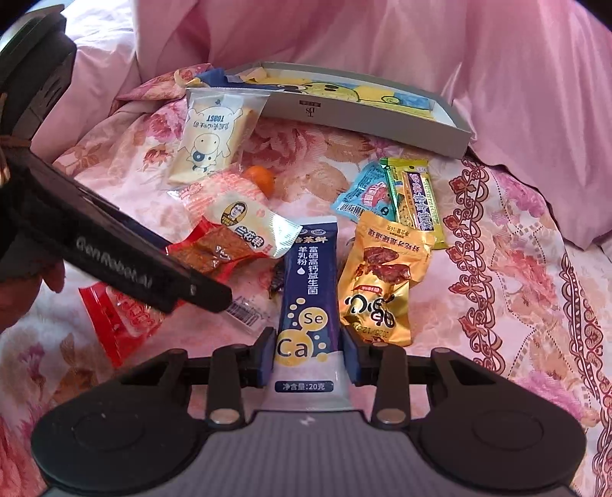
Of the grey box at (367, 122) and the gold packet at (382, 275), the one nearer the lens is the gold packet.
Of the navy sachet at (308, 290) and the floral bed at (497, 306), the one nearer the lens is the navy sachet.
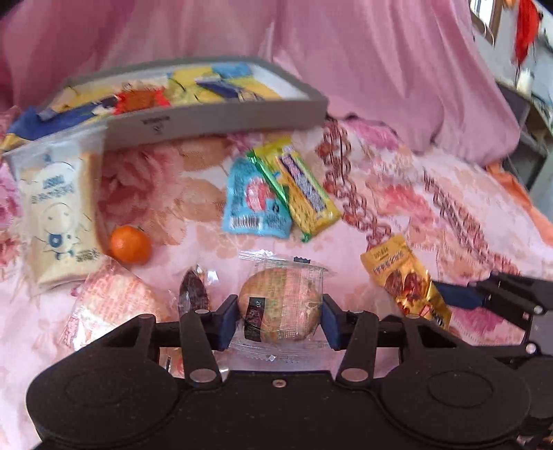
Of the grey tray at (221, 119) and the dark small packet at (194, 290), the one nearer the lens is the dark small packet.
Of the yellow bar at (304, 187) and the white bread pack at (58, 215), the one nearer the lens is the white bread pack.
